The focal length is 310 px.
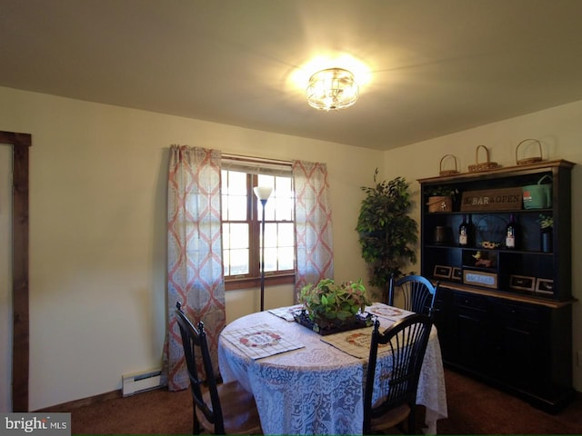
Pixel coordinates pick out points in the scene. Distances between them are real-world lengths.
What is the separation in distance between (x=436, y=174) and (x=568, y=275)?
153 centimetres

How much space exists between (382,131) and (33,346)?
357cm

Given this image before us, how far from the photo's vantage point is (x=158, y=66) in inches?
76.9

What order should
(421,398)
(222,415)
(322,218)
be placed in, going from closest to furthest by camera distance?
(222,415) → (421,398) → (322,218)

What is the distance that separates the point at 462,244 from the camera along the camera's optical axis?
3.15 meters

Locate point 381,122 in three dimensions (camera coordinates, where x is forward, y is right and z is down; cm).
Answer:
(302, 88, -93)

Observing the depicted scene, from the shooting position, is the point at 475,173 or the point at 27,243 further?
the point at 475,173

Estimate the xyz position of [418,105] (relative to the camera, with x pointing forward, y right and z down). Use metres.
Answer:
(2.60, 1.07, -0.94)

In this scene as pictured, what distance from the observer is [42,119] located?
7.71 ft

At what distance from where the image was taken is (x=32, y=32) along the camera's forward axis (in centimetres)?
160

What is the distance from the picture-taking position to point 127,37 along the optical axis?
1.65 m

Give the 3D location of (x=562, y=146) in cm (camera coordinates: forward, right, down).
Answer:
(263, 229, -60)

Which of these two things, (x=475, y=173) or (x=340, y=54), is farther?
(x=475, y=173)

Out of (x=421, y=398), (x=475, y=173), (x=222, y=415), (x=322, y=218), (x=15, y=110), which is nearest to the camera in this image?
(x=222, y=415)

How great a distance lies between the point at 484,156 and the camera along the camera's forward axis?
10.3ft

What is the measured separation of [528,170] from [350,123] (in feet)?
5.12

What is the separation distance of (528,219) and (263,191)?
7.96 feet

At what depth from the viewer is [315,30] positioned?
1589mm

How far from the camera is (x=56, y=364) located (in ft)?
7.74

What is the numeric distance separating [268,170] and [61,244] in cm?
191

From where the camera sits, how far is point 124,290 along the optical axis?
103 inches

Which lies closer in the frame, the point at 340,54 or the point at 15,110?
the point at 340,54

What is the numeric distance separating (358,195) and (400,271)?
1093 mm
